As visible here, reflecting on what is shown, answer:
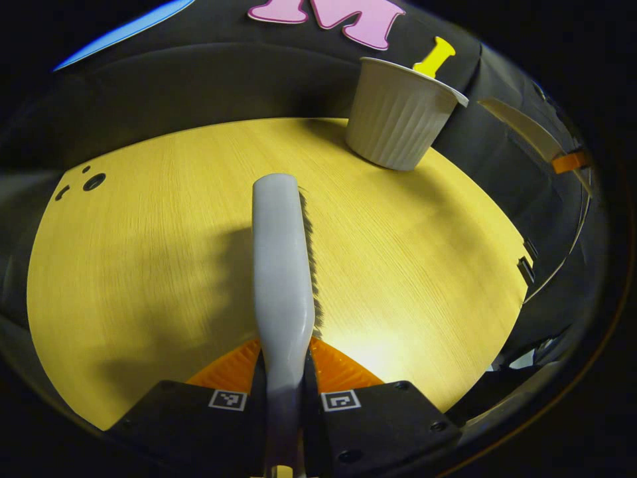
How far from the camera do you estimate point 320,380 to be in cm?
8.4

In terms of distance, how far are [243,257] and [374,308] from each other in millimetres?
134

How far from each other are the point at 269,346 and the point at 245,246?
11.6 centimetres

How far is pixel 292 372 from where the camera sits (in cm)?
8.9

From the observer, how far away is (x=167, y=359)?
0.368ft

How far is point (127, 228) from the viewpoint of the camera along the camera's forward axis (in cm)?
15.8

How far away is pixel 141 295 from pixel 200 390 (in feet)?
0.438

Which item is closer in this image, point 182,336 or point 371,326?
point 182,336

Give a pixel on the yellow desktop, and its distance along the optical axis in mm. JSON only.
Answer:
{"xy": [154, 265], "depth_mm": 151}

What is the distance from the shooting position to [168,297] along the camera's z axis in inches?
5.55

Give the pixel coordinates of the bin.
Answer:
(399, 122)

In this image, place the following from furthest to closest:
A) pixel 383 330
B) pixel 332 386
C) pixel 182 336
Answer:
1. pixel 383 330
2. pixel 182 336
3. pixel 332 386

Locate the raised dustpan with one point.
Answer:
(525, 129)

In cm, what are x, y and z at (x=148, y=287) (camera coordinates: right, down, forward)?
(-14.9, 4.9, 13.9)

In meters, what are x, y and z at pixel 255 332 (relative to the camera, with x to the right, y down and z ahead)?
(-0.048, 0.084, 0.147)

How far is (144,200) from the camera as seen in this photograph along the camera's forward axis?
0.181m

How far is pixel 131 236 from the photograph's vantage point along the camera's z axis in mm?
156

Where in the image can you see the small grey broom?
(279, 265)

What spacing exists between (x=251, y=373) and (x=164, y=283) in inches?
4.86

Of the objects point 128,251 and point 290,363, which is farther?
point 128,251

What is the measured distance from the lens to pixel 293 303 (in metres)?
0.105
